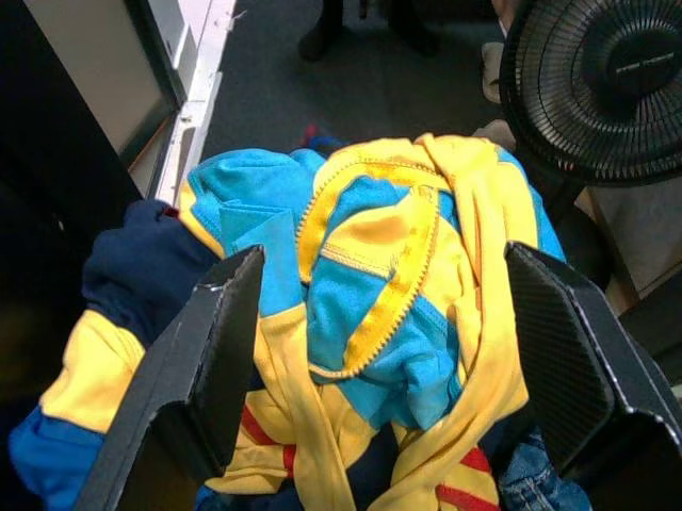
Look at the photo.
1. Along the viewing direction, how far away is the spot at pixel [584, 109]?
Depth: 0.568 m.
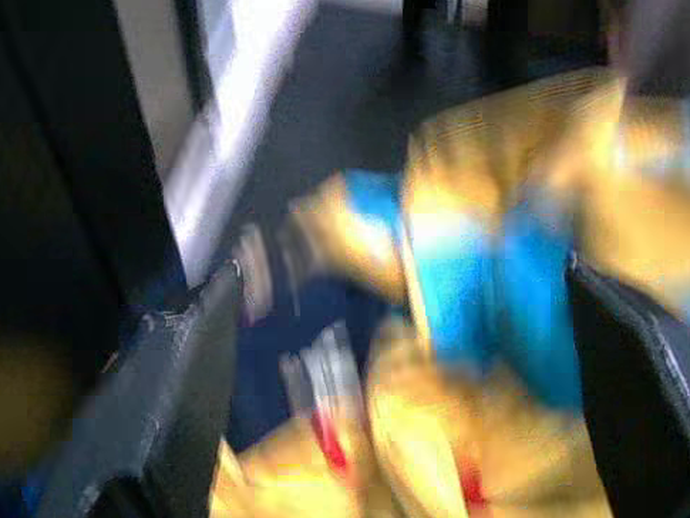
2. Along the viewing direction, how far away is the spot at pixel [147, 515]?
Depth: 0.068 m.
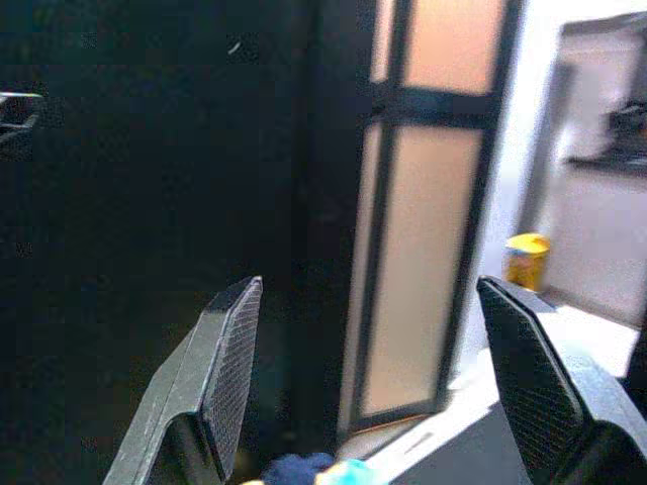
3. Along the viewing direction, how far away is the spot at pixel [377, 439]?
Depth: 1.132 m.
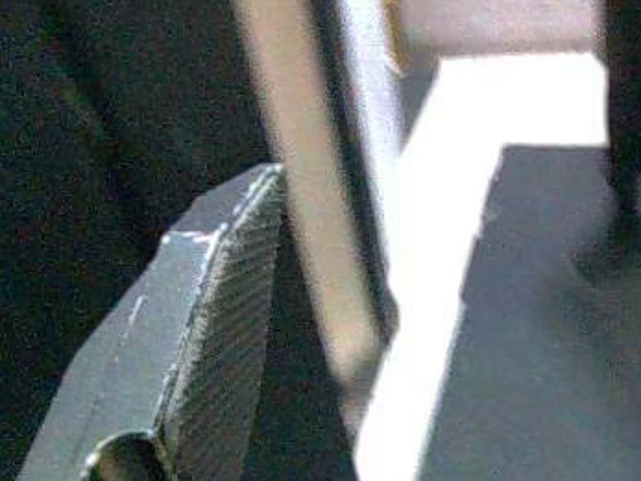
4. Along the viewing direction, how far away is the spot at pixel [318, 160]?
Depth: 0.976 m.
